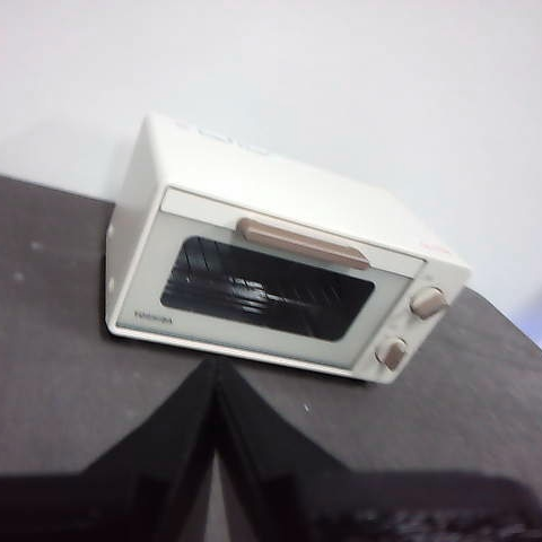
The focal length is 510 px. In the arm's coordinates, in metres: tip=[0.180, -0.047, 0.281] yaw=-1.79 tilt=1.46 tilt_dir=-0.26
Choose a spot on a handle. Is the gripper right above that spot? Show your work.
Handle: at (267, 236)
Where the gripper would land: below the picture
Error right in the picture ≈ 0.079 m
Error up in the picture ≈ 0.324 m
Picture right, in the arm's axes = (cos(yaw), sin(yaw)) = (cos(-1.79), sin(-1.79)) = (-0.217, -0.976)
Picture up, in the arm's axes = (-sin(yaw), cos(yaw)) = (0.976, -0.217)
Move = error right × picture right + error up × picture up = 0.079 × (-0.217, -0.976) + 0.324 × (0.976, -0.217) = (0.299, -0.147) m
Goal = tip + move = (0.180, -0.047) + (0.299, -0.147) = (0.479, -0.194) m
Length of the move = √(0.299² + (-0.147)²) = 0.333 m
Lined up (within 0.02 m)? 0.333 ≥ 0.02, so no
